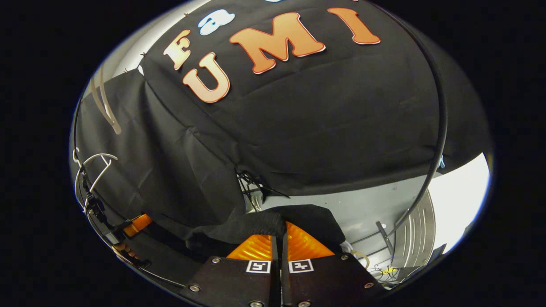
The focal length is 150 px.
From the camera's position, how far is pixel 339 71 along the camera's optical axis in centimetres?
50.7

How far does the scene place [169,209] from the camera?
751 mm

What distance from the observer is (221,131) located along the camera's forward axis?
97.1cm

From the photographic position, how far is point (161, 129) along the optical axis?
810mm

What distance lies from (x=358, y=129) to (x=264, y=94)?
59.0 cm

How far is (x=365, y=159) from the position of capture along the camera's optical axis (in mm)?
887

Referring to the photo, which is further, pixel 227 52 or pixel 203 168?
pixel 203 168

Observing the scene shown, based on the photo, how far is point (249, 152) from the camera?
1.056 metres

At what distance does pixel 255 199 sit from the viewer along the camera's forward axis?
1.471 m

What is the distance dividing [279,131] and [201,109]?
58.3 centimetres

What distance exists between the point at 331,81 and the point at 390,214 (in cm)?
120.2

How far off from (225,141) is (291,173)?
60.1 cm

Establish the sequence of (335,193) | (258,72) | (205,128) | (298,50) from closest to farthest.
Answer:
(298,50) → (258,72) → (205,128) → (335,193)

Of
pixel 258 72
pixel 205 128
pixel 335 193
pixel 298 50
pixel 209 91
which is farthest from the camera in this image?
pixel 335 193

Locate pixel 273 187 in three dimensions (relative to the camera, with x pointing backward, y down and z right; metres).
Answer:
(-1.387, 0.392, 0.000)

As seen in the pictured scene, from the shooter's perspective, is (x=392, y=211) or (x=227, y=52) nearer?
(x=227, y=52)

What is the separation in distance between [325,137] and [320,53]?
0.556 meters

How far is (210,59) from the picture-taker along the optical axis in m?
0.549

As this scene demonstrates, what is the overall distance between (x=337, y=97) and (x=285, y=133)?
39.7 centimetres

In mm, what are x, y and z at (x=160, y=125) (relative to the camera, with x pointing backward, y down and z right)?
(-803, -240, -870)

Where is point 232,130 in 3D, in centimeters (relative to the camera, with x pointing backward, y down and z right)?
(-92.2, -17.2, -27.4)

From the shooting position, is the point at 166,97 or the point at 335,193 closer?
the point at 166,97

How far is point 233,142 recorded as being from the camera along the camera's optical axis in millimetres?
1043
